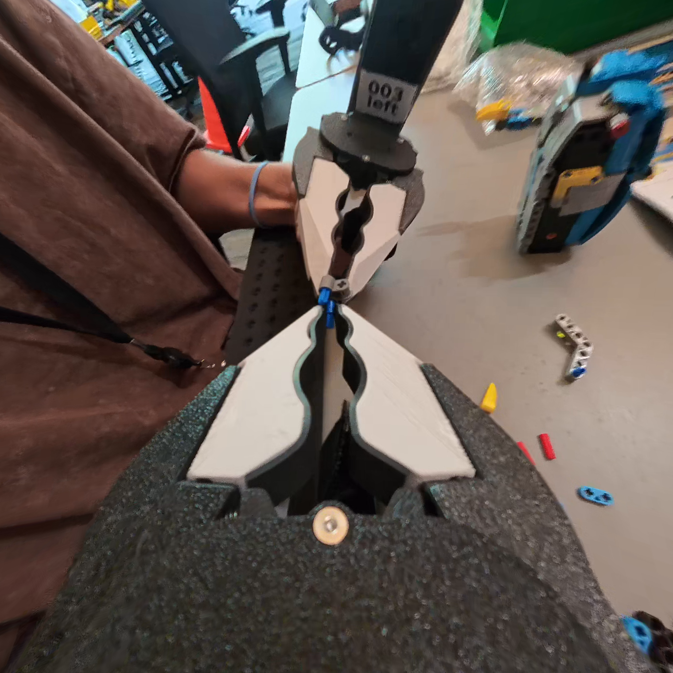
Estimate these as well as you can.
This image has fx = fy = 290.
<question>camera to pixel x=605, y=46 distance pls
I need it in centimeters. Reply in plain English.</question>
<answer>That's 39.1 cm.</answer>
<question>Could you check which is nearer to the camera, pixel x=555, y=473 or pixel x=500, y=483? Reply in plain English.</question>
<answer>Closer: pixel x=500, y=483</answer>
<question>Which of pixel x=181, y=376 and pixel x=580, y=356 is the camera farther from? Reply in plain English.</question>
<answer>I think pixel x=181, y=376.</answer>
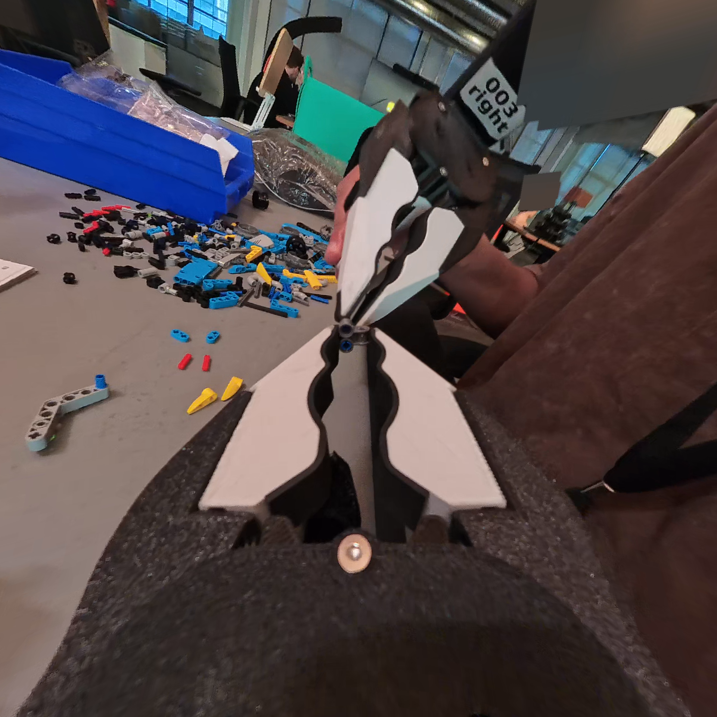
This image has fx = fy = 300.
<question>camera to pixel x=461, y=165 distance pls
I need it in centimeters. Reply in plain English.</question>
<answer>That's 18.7 cm.</answer>
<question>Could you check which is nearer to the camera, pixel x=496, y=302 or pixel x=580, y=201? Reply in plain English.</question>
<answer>Closer: pixel x=496, y=302</answer>
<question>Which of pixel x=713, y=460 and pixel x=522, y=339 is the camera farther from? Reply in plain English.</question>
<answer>I think pixel x=522, y=339.</answer>
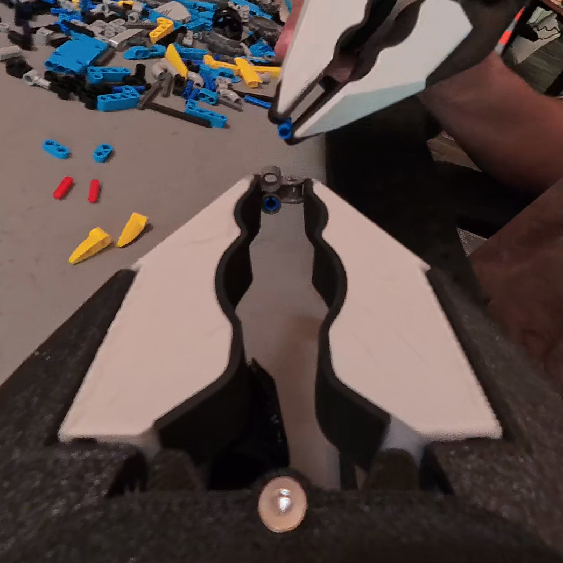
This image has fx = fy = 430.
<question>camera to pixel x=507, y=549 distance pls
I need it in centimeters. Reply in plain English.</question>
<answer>That's 5.2 cm.</answer>
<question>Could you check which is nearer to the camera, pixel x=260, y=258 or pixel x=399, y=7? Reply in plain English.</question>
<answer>Closer: pixel x=399, y=7</answer>
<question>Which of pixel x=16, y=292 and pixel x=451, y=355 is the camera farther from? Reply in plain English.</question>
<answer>I think pixel x=16, y=292.</answer>
